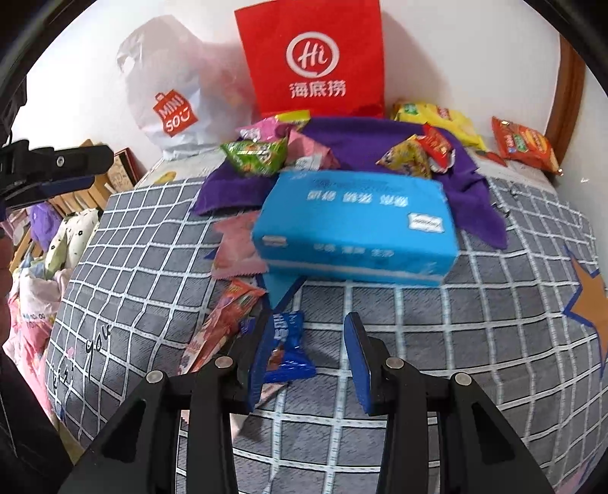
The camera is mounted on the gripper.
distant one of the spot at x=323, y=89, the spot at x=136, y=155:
the spot at x=136, y=155
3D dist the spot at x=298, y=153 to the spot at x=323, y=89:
0.180 meters
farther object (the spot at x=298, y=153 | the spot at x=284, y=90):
the spot at x=284, y=90
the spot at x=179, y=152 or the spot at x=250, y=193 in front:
the spot at x=250, y=193
